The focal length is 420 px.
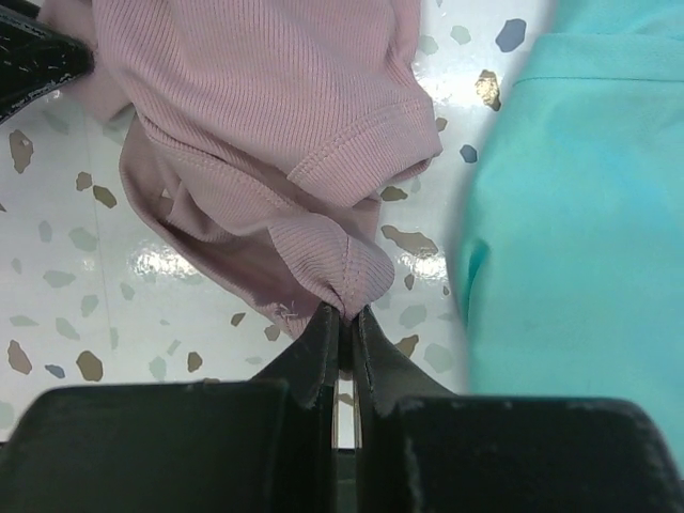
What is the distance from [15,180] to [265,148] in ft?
0.507

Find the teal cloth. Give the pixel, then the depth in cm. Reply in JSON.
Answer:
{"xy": [577, 213], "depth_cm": 19.2}

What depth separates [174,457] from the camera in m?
0.030

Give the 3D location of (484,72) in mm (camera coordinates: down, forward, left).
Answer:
(-91, 199, -64)

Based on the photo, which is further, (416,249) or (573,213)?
(416,249)

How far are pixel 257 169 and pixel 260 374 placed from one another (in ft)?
0.333

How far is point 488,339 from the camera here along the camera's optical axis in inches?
8.09

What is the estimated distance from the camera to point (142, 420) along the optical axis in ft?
0.104

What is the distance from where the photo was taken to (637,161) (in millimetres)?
187

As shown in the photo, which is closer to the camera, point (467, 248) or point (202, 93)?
point (202, 93)

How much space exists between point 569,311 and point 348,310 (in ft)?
0.424

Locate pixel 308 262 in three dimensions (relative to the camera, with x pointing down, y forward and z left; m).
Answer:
(0.000, 0.139, 0.014)

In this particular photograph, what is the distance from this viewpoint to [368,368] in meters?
0.088

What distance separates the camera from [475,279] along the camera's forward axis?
199mm

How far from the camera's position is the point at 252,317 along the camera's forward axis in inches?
8.95

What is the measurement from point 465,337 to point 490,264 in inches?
2.14

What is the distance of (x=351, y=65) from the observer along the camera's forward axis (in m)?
0.158

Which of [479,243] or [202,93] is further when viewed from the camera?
[479,243]
